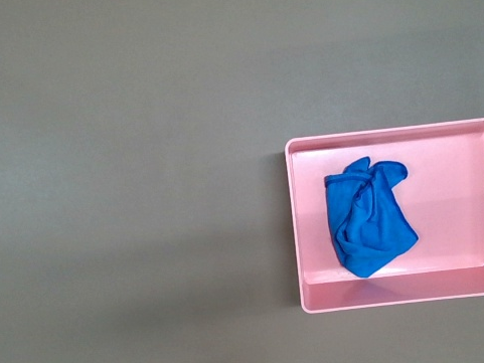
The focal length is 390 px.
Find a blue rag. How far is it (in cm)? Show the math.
Pixel: (370, 231)
Edges: (361, 157), (379, 268)
Size in pixels = √((379 − 361)² + (268 − 157)²) = 112 px
Real size ≈ 17.4 cm
Depth = focal length × real size / size in pixels = 390 × 17.4 / 112 = 60.6 cm
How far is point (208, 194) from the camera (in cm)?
62.1
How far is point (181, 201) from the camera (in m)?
0.623
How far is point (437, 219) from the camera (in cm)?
62.0
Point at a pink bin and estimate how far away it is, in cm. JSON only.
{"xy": [463, 196], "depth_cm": 61.2}
